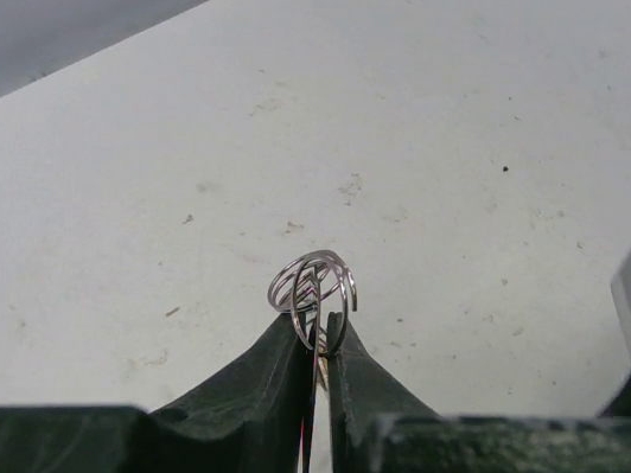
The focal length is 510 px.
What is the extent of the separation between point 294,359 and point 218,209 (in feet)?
1.26

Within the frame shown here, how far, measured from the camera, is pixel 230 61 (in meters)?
0.60

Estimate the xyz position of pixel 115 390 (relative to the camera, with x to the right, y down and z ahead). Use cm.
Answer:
(-15.2, 11.7, 38.9)

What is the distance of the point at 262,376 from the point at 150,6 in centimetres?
68.6

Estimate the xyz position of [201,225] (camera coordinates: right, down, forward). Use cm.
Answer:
(-10.3, -0.9, 47.1)

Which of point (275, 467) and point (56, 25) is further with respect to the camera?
point (56, 25)

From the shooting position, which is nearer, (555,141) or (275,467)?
(275,467)

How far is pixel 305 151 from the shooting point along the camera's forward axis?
513 mm

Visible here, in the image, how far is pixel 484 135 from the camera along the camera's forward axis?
1.667 ft

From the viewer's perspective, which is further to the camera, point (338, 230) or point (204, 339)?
point (338, 230)

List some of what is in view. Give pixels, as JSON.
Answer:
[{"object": "keyring", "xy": [316, 347]}]

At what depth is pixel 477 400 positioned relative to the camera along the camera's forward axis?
365mm

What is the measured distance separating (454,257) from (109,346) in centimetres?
29.2

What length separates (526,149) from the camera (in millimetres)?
495

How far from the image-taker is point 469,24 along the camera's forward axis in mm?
608

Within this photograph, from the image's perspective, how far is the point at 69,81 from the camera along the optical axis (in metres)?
0.60

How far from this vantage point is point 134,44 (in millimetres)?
628

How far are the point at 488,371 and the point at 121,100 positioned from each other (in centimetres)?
46.6
